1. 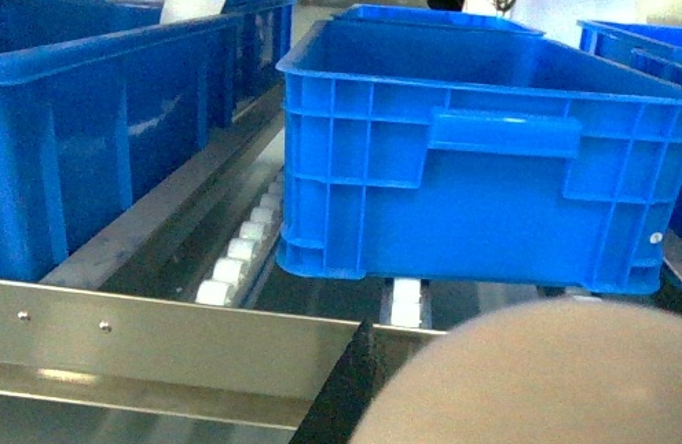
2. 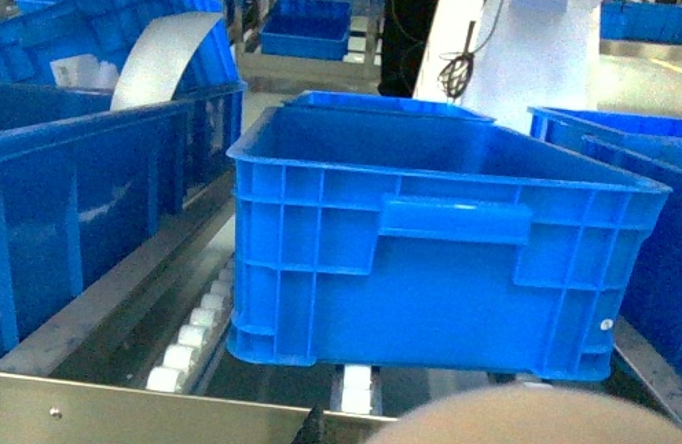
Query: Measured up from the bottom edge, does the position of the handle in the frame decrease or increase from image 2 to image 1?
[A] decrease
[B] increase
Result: B
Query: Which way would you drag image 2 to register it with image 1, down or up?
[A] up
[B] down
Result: A
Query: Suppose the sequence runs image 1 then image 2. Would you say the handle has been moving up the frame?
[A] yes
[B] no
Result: B
